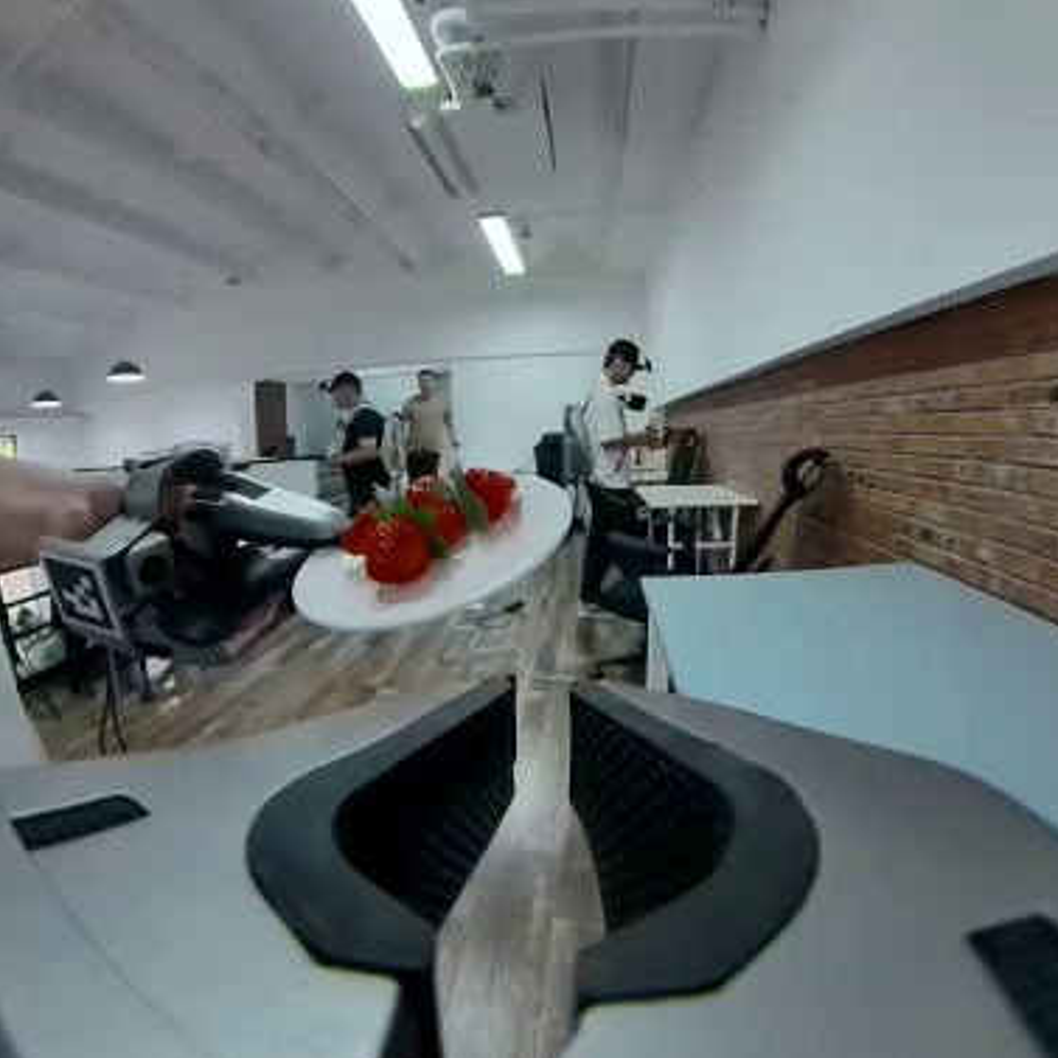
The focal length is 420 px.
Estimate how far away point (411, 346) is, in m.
4.569
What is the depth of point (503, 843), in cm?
98.0
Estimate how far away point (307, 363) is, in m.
4.680
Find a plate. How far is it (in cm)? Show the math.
Position in the image: (475, 565)
Endpoints: (303, 619), (571, 517)
Size in the image = √((571 - 303)² + (619 - 517)²) = 287 px
True size ≈ 14.1 cm
Depth = focal length · true size / size in the image = 420 · 14.1 / 287 = 20.6 cm
